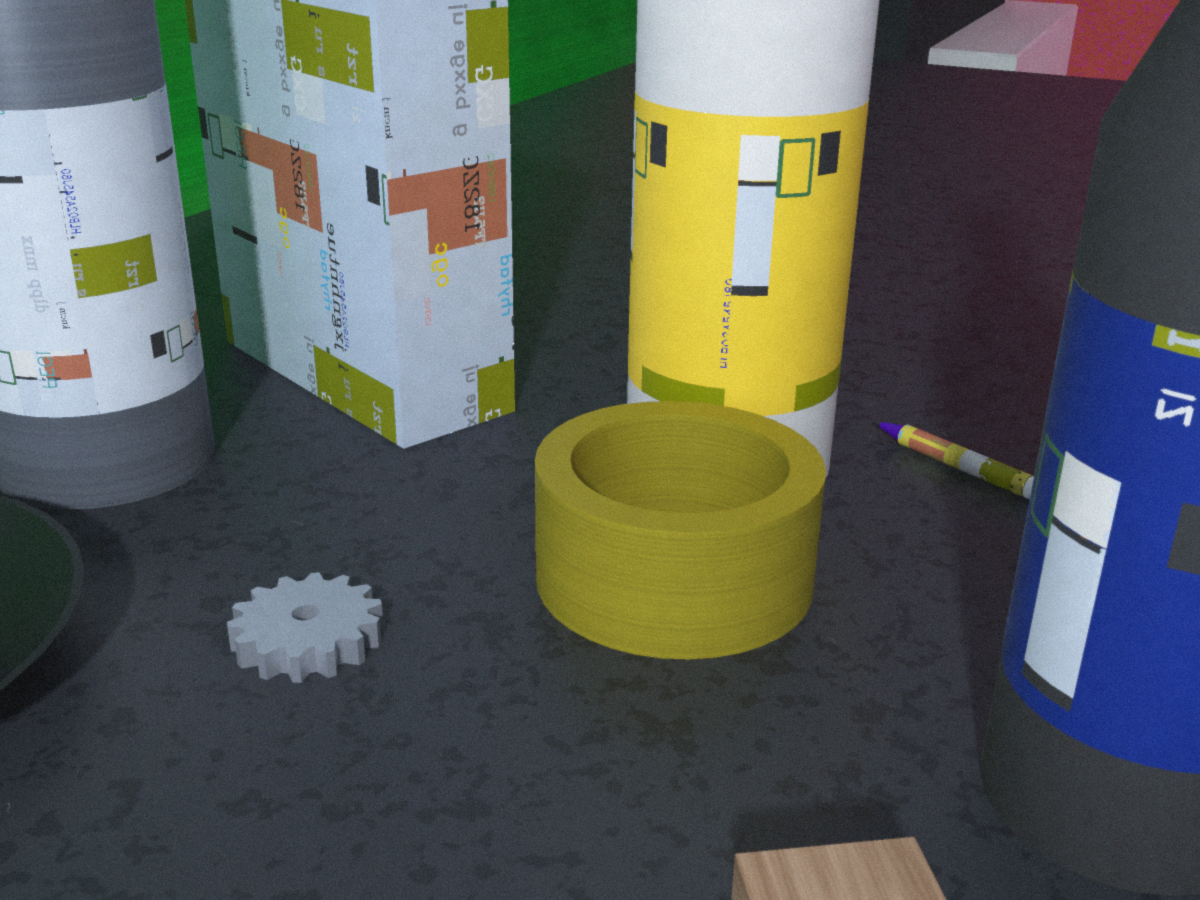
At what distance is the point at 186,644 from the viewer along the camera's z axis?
41.5cm

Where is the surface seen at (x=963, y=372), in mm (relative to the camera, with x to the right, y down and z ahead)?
(184, -39, 635)

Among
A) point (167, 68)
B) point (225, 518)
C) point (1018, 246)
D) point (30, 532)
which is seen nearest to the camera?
point (30, 532)

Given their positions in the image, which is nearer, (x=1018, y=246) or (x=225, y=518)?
(x=225, y=518)

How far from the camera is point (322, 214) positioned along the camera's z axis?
541mm

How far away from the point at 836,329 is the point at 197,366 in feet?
0.852

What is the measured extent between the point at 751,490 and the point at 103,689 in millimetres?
233

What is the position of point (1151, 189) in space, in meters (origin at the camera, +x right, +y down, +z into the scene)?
(0.116, -0.055, 0.263)

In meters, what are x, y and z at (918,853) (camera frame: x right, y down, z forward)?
(0.072, 0.091, 0.281)

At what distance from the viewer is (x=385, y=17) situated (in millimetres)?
470

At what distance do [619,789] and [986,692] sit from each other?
0.126 metres

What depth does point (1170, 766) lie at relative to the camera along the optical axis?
0.305 m

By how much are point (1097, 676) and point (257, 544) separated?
0.992ft

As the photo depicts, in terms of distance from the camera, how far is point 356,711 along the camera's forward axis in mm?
385

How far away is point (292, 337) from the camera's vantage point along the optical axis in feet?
1.961

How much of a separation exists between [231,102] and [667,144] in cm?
23.4

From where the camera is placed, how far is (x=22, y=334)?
18.23 inches

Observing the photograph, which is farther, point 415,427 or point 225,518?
point 415,427

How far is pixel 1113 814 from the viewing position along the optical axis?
1.037 feet

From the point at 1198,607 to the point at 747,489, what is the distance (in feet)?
0.663

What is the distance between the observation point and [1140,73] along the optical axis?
0.893 ft

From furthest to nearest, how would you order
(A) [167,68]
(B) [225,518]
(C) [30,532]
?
(A) [167,68], (B) [225,518], (C) [30,532]
